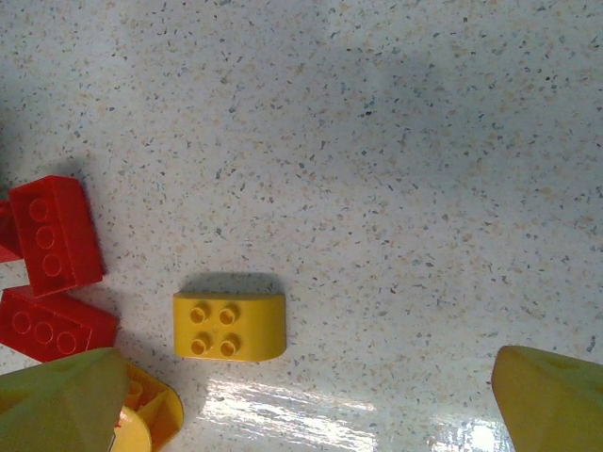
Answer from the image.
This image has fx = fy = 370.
**Question:** Which one is closer up, the spot at pixel 34,40 or the spot at pixel 429,388?
**Answer:** spot at pixel 429,388

**Question:** What distance separates the spot at pixel 531,52 from the camera? Give it in centimetres. Leave out the unit.
**Answer:** 17.2

**Question:** What is the depth value of the spot at pixel 227,234? Give it in centimetres. Leave out the unit.
**Answer:** 20.6

**Question:** please estimate depth for the spot at pixel 342,368
Give it in centimetres. Leave out the unit.
**Answer:** 19.3

